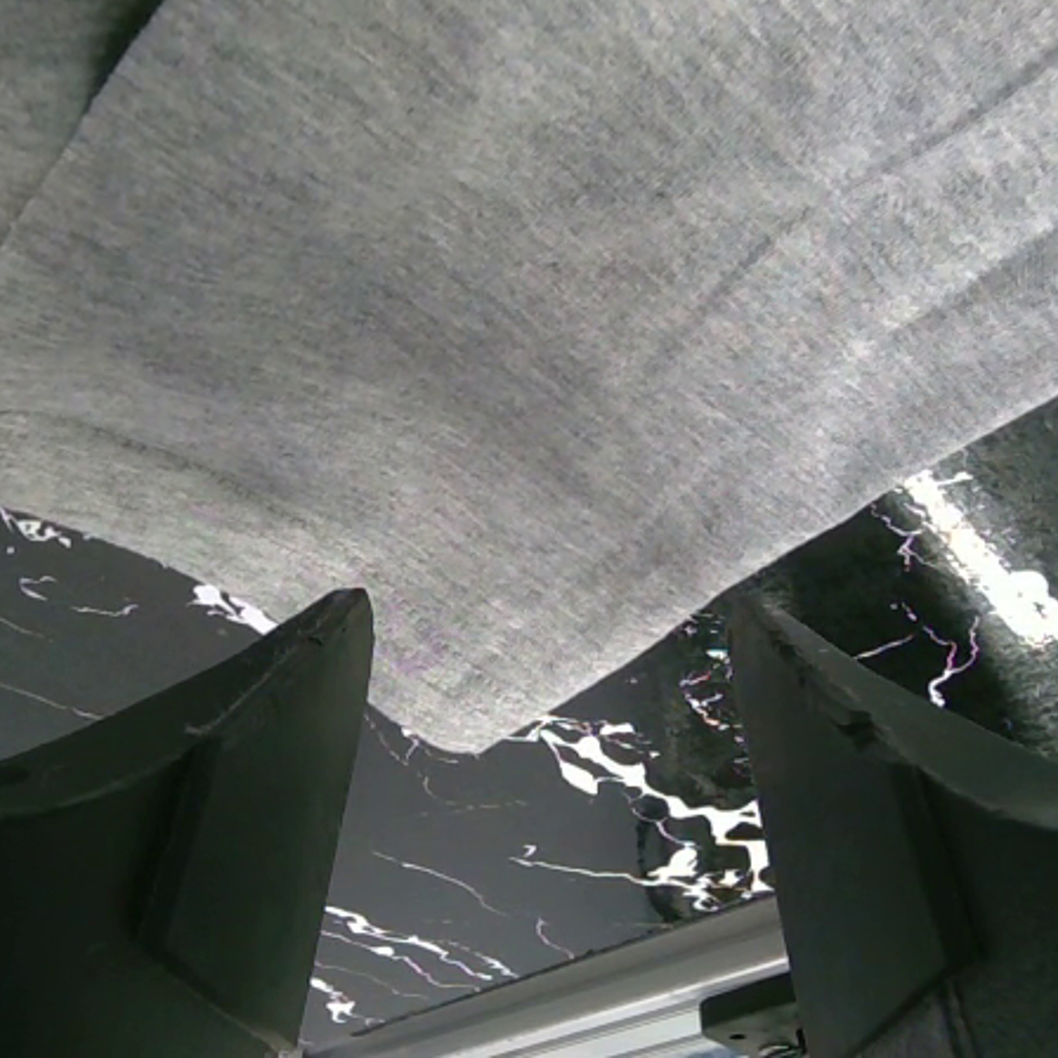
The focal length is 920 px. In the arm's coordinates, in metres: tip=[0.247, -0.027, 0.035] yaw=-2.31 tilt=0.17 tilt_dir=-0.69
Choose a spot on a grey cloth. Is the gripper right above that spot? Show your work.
Grey cloth: pixel (508, 277)
Spot straight below the gripper: (554, 512)
Gap right in the picture: about -0.007 m
Gap up in the picture: about 0.048 m
Picture right, in the arm's axes = (cos(yaw), sin(yaw)) = (cos(-2.31), sin(-2.31)) = (-0.674, -0.739)
Picture up, in the arm's axes = (-sin(yaw), cos(yaw)) = (0.739, -0.674)
Move = gap right * picture right + gap up * picture up = -0.007 * (-0.674, -0.739) + 0.048 * (0.739, -0.674) = (0.040, -0.027) m
Goal = tip + move = (0.247, -0.027) + (0.040, -0.027) = (0.287, -0.054) m
Length of the move = sqrt(0.040^2 + (-0.027)^2) = 0.048 m
Lined up (within 0.02 m)? 0.048 >= 0.02, so no
